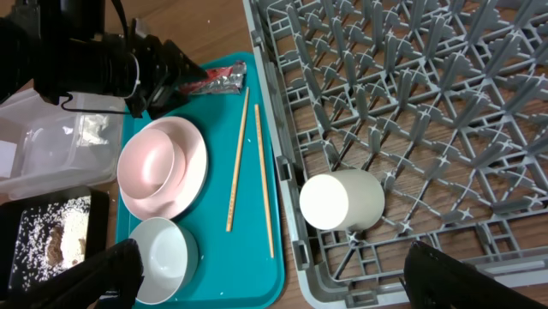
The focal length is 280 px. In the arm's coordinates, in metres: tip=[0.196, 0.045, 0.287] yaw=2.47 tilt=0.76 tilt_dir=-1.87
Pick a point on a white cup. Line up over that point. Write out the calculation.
White cup: at (341, 201)
Going straight down, the gripper lands at: (344, 236)
Offset right in the picture: about 0.007 m
Offset up in the picture: about 0.036 m
Picture right, in the arm's axes = (cos(yaw), sin(yaw)) = (cos(2.47), sin(2.47)) = (-0.783, 0.622)
Picture up, in the arm's axes = (-sin(yaw), cos(yaw)) = (-0.622, -0.783)
Move = offset right * picture right + offset up * picture up = 0.007 * (-0.783, 0.622) + 0.036 * (-0.622, -0.783) = (-0.028, -0.024) m
Goal = tip + move = (0.196, 0.045) + (-0.028, -0.024) = (0.168, 0.021) m
Length of the move = sqrt((-0.028)^2 + (-0.024)^2) = 0.037 m
Lined up before moving (within 0.02 m)? 0.037 >= 0.02, so no
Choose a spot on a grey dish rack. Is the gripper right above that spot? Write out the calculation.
Grey dish rack: at (404, 82)
Going straight down, the gripper lands at: (344, 236)
Offset right in the picture: about 0.083 m
Offset up in the picture: about 0.169 m
Picture right, in the arm's axes = (cos(yaw), sin(yaw)) = (cos(2.47), sin(2.47)) = (-0.783, 0.622)
Picture up, in the arm's axes = (-sin(yaw), cos(yaw)) = (-0.622, -0.783)
Move = offset right * picture right + offset up * picture up = 0.083 * (-0.783, 0.622) + 0.169 * (-0.622, -0.783) = (-0.170, -0.081) m
Goal = tip + move = (0.196, 0.045) + (-0.170, -0.081) = (0.026, -0.036) m
Length of the move = sqrt((-0.170)^2 + (-0.081)^2) = 0.188 m
Lined up (within 0.02 m)? 0.188 >= 0.02, so no
